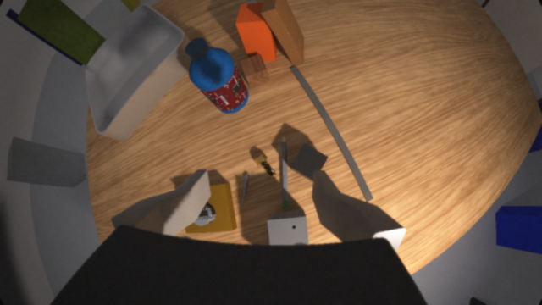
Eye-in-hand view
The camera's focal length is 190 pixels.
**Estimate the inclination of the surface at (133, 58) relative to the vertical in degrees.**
90

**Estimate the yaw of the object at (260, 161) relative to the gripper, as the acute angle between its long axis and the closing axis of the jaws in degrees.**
51

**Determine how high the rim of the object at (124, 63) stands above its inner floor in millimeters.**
68

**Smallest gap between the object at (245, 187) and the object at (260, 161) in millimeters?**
22

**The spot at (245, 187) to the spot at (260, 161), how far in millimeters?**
53

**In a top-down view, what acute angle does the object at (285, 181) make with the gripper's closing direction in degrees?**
88

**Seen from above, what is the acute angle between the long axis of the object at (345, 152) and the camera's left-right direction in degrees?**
63

